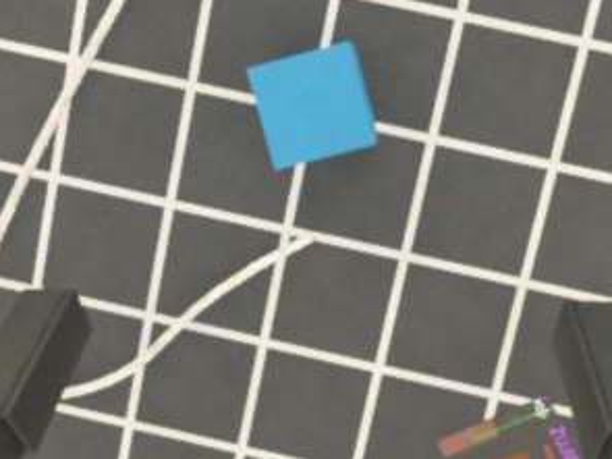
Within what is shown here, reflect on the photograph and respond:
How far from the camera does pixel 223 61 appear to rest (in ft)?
0.78

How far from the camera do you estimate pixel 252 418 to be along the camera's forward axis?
11.01 inches

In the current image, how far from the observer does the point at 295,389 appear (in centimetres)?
27.3

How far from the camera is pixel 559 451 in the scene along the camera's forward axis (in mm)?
262

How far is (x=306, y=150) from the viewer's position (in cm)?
20.4

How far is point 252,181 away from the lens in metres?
0.25

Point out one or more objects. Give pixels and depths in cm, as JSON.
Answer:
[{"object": "cube", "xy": [314, 104], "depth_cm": 19.9}]
